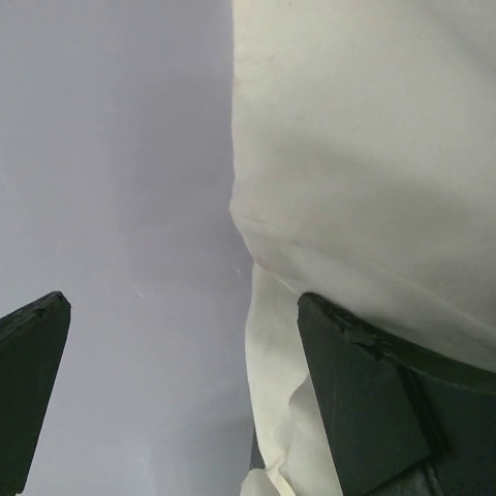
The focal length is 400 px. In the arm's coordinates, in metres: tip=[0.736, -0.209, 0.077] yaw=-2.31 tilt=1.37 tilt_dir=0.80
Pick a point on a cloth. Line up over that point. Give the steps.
Cloth: at (373, 155)
Spot straight below the gripper: (295, 286)
Offset right in the picture ≈ -0.002 m
Offset up in the picture ≈ 0.057 m
Picture right, in the arm's axes = (cos(yaw), sin(yaw)) = (cos(-2.31), sin(-2.31)) = (-0.674, -0.739)
Picture up, in the arm's axes = (-sin(yaw), cos(yaw)) = (0.739, -0.674)
Move = offset right · picture right + offset up · picture up = -0.002 · (-0.674, -0.739) + 0.057 · (0.739, -0.674) = (0.043, -0.037) m
Goal = tip + move = (0.736, -0.209) + (0.043, -0.037) = (0.779, -0.246) m
Length of the move = √(0.043² + (-0.037)²) = 0.057 m
Lined up already (within 0.02 m)? 0.057 ≥ 0.02, so no
